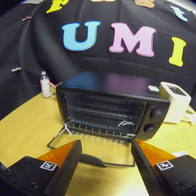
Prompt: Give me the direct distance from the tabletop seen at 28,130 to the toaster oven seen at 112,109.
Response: Estimated: 0.397 m.

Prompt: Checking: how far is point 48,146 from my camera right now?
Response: It's about 0.286 m away.

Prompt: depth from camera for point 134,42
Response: 0.638 m or so.

